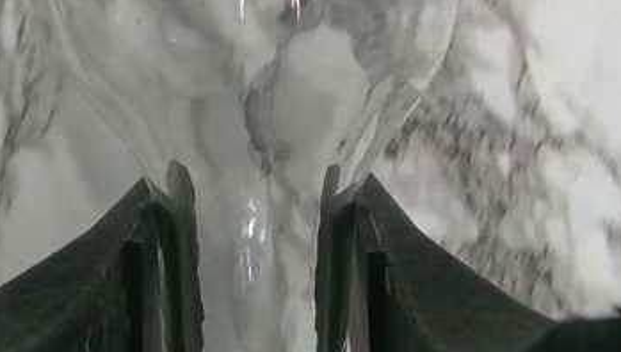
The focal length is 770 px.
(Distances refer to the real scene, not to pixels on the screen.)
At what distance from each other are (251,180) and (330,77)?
2.0 cm

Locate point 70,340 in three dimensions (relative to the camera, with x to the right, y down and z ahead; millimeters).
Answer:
(-23, 16, 75)

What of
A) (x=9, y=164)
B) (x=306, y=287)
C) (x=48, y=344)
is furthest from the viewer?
(x=9, y=164)

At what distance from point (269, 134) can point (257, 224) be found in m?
0.013

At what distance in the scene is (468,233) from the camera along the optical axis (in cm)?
21.3

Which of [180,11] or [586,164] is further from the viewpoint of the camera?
[586,164]

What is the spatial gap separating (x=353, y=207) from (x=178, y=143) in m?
0.029

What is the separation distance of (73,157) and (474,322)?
0.416ft

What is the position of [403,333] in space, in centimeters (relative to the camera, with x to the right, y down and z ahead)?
(0.9, 1.5, 7.8)

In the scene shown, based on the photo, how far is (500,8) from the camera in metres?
0.214

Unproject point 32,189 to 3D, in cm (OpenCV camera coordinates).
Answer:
(-6.4, 0.3, 17.8)

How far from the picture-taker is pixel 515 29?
215mm

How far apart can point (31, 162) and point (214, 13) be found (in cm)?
8.2

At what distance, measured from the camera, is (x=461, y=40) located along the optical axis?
8.27 inches

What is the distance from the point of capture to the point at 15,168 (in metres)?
0.177

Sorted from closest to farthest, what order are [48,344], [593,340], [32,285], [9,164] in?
[593,340] → [48,344] → [32,285] → [9,164]

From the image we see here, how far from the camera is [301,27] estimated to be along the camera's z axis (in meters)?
0.117

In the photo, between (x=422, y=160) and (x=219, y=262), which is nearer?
(x=219, y=262)

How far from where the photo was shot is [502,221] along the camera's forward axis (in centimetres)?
21.6

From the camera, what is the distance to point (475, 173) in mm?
213

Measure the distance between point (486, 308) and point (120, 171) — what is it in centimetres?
12.1

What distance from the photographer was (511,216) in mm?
217

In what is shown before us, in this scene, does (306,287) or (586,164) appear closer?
(306,287)
